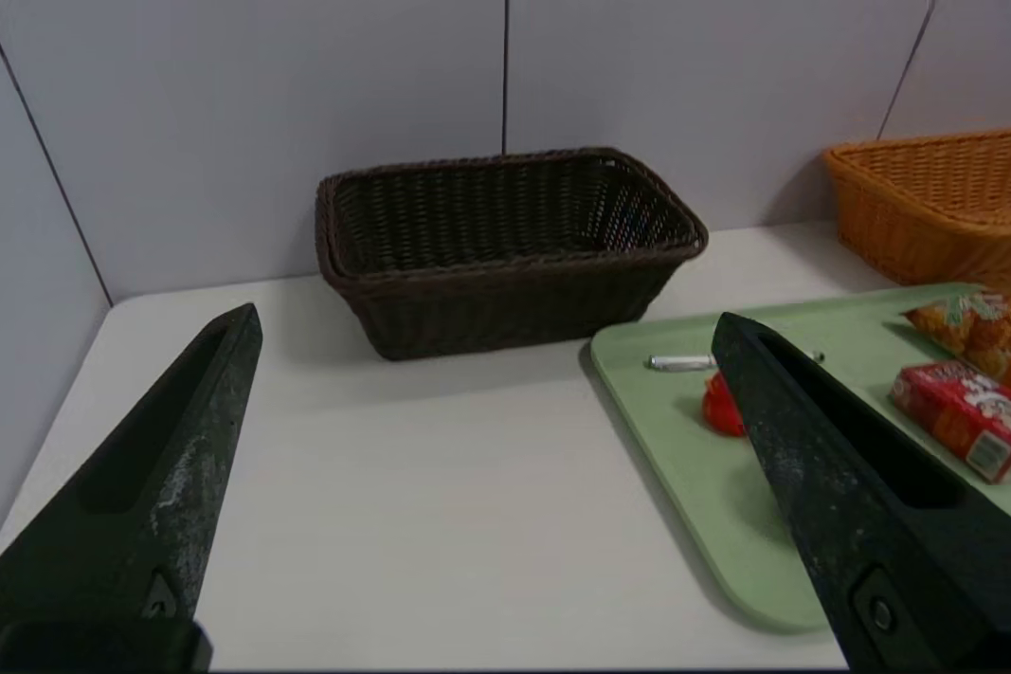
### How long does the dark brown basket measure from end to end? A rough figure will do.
Roughly 29 cm at its longest.

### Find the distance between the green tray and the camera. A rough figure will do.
Its depth is about 51 cm.

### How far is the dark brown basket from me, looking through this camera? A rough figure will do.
Estimated at 60 cm.

